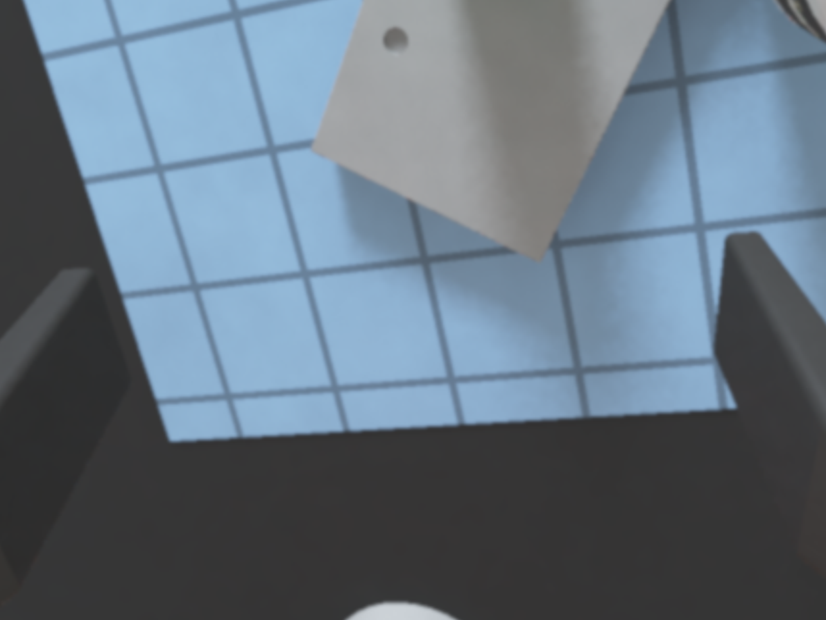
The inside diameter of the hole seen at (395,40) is 0.009 metres.
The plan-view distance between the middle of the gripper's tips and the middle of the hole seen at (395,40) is 0.068 metres.
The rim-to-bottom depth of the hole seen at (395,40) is 0.003 metres.
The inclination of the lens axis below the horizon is 61°.
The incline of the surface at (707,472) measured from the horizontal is 0°.
